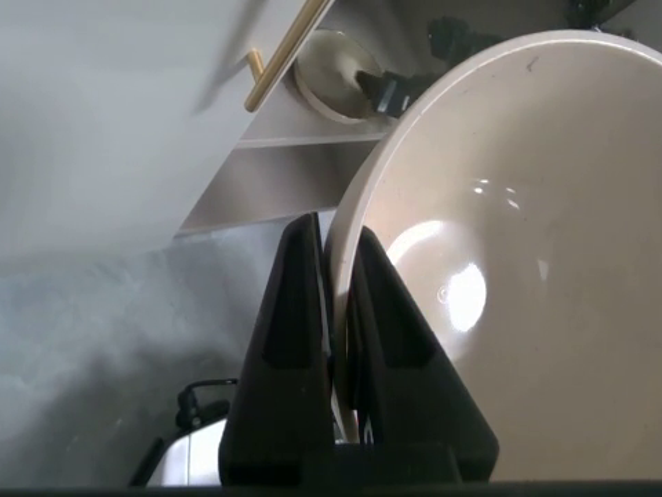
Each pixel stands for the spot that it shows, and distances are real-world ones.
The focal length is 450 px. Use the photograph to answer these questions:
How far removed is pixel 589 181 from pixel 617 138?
0.018 meters

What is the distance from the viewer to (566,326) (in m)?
0.175

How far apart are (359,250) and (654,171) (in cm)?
11.2

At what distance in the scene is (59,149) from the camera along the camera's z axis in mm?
318

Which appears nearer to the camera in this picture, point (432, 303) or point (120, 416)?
point (432, 303)

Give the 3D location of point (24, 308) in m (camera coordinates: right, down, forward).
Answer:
(-0.454, 0.089, 0.628)

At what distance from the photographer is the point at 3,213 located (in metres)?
0.382

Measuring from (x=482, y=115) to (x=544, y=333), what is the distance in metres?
0.087

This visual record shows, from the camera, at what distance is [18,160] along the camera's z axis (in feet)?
1.018

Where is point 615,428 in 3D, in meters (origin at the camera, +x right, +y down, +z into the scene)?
(0.096, 0.061, 0.158)

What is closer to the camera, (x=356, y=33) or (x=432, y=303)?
(x=432, y=303)

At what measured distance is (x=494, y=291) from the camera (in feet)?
0.589

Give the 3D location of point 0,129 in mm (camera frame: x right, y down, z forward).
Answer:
(-208, -75, 268)

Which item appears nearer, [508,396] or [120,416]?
[508,396]

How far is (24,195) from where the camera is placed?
14.38 inches

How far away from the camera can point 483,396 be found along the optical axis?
0.561ft

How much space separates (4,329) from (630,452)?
0.729m

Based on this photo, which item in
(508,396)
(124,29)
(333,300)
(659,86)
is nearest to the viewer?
(333,300)

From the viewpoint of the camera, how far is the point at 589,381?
0.549ft

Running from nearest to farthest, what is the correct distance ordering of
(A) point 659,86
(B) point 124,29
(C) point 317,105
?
(A) point 659,86
(B) point 124,29
(C) point 317,105

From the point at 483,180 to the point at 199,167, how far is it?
355mm

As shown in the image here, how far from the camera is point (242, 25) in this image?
263 millimetres

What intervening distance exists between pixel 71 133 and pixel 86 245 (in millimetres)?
286
